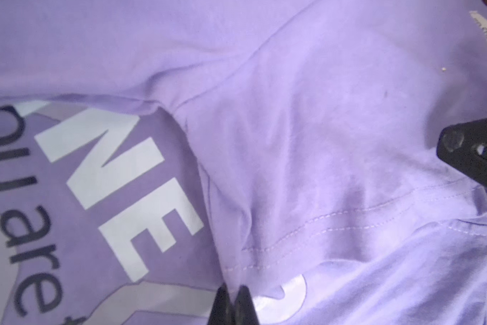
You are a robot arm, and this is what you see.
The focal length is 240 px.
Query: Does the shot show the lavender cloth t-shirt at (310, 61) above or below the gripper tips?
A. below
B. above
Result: B.
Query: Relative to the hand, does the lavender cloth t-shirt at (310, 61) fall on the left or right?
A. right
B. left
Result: A.
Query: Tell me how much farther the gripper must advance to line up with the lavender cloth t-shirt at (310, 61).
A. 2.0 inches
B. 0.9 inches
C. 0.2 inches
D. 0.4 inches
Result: A.
